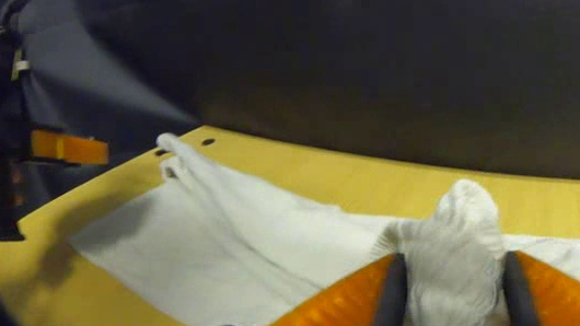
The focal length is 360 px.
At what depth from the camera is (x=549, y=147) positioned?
31.3 cm

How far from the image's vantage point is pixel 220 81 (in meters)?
0.556

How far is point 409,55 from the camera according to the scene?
1.081ft

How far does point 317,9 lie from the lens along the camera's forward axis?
1.170 ft

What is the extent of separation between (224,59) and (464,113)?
35.8 cm

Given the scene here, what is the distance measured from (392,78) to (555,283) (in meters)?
0.319

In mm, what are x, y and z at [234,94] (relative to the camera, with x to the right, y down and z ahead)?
(-94, -117, 558)

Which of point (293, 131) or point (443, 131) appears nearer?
point (443, 131)

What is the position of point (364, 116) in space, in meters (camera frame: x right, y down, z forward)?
(0.095, -0.067, 0.433)

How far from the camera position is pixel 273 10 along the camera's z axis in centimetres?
39.5

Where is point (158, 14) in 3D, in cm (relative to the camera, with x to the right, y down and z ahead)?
(-26.9, -26.9, 56.1)

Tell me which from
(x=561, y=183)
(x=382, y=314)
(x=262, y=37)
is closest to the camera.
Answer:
(x=382, y=314)

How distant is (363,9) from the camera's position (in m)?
0.323

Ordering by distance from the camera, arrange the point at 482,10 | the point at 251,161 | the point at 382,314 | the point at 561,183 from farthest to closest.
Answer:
the point at 251,161 → the point at 561,183 → the point at 482,10 → the point at 382,314

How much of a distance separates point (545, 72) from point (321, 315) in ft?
1.029

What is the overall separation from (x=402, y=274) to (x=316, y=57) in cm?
33.7

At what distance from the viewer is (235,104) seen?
0.578 metres

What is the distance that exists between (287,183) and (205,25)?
28.6 centimetres

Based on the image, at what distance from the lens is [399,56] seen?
33.8 centimetres

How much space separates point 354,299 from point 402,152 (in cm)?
37.0

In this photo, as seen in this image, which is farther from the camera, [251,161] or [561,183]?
[251,161]

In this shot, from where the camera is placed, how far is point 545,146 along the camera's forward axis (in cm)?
31.6

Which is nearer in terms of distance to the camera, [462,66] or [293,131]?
[462,66]
